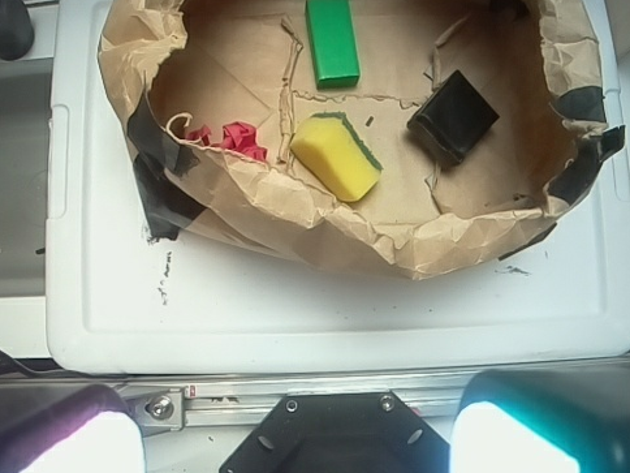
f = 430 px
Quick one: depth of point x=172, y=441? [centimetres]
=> approximately 27.2 cm
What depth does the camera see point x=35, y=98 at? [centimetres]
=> approximately 31.4 cm
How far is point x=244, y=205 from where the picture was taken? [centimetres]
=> approximately 18.2 cm
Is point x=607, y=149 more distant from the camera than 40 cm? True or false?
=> false
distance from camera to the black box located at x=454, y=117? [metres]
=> approximately 0.281 m
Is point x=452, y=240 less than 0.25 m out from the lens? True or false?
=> true
